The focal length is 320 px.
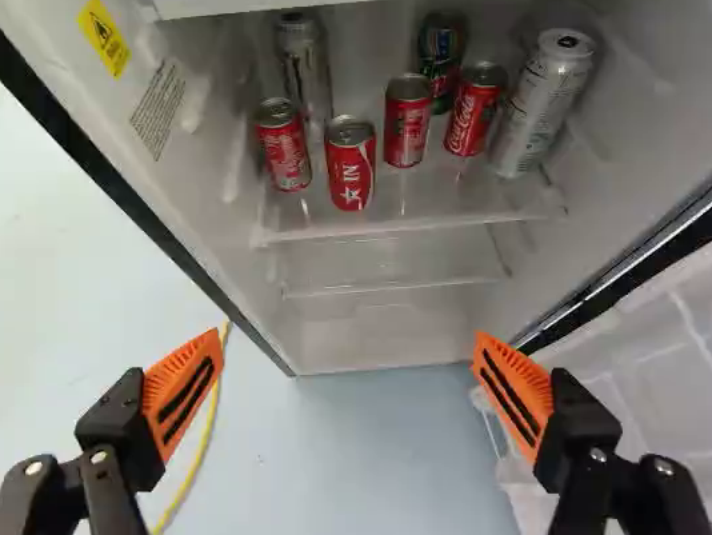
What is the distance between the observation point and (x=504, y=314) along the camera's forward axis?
1.944ft

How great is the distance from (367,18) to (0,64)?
1.443 feet

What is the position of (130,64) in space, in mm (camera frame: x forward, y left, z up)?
(189, 138, 123)

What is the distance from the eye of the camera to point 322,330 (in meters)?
0.718

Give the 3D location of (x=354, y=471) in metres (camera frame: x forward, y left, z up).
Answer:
(0.581, 0.004, -0.379)

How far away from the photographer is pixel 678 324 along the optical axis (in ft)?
0.742

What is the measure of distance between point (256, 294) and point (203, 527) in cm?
46.5

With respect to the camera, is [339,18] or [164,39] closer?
[164,39]

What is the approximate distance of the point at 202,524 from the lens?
1.778ft

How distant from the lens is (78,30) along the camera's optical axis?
0.150m

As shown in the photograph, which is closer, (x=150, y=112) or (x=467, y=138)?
(x=150, y=112)

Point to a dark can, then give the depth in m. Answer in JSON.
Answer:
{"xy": [443, 51], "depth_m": 0.426}

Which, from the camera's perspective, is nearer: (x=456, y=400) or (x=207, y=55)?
(x=207, y=55)

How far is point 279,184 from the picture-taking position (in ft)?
1.392

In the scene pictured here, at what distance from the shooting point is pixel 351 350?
694 millimetres

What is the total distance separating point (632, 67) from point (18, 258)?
135.3 centimetres

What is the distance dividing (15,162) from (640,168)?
171.6 centimetres

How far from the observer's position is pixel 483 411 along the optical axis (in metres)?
0.625
